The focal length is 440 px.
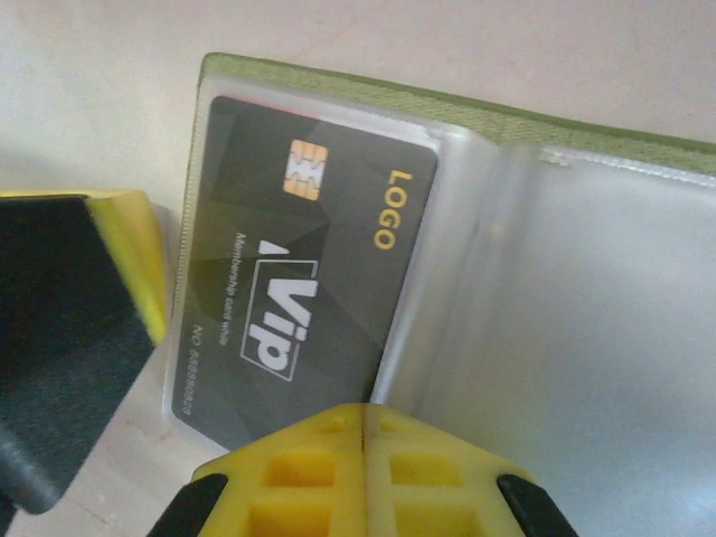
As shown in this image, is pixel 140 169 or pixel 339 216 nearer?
pixel 339 216

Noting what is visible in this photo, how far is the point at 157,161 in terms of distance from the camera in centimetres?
12.1

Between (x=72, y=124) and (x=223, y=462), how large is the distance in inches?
4.67

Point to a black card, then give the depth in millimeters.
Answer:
[302,291], 94 millimeters

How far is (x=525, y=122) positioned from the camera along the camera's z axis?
0.08 meters

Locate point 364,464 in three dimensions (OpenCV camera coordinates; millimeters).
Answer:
(1, 30, 67)

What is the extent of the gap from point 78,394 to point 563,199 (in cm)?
9.9

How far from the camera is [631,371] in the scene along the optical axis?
0.08 metres

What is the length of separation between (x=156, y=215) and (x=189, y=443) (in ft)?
0.23

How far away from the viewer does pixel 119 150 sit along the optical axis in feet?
0.42

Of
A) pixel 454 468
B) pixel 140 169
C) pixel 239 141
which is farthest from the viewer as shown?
pixel 140 169

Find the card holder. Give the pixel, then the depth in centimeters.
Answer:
[526,291], 8.8 centimeters

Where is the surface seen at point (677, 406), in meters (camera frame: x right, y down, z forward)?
(0.060, 0.026, 0.081)

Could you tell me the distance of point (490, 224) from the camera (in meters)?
0.09

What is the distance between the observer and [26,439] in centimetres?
7.5

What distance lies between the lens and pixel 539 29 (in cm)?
7.8

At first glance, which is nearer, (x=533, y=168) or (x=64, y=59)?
(x=533, y=168)

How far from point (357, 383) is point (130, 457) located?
0.352ft

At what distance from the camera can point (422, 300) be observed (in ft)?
0.28
